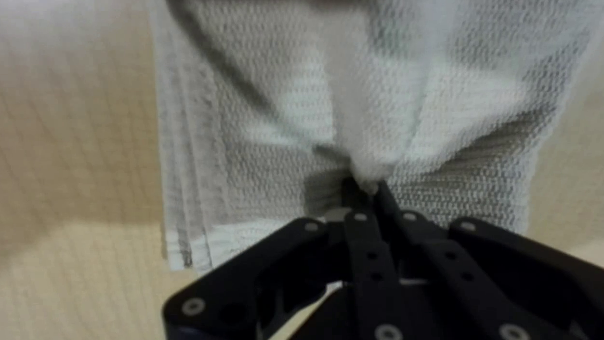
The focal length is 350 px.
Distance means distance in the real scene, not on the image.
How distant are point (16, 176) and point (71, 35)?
0.234 feet

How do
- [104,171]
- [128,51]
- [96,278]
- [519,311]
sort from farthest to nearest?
[96,278], [104,171], [128,51], [519,311]

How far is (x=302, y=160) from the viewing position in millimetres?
161

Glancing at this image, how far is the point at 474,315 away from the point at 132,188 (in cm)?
15.0

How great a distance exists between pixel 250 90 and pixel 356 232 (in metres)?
0.07

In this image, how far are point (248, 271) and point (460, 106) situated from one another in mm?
117

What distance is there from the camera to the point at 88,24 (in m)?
0.13

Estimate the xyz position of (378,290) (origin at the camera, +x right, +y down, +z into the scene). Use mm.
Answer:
(18, 28, 84)

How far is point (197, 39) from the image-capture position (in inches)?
5.42

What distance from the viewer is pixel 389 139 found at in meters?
0.15

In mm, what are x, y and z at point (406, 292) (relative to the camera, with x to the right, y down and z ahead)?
(27, 32, 91)

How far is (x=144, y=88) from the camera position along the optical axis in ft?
0.48

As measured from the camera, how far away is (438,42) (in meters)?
0.14

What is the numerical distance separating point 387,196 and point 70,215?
0.489 feet

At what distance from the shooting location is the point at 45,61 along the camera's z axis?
0.14m

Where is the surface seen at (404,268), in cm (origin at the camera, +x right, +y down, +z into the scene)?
(3.4, 3.3, 11.8)

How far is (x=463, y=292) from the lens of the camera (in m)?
0.08

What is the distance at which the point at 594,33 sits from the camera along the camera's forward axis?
0.15m

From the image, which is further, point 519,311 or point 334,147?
point 334,147

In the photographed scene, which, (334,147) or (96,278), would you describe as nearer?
(334,147)

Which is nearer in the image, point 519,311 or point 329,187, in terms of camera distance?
point 519,311

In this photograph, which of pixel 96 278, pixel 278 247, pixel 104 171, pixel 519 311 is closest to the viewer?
pixel 519 311

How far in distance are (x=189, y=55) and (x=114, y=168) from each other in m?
0.06
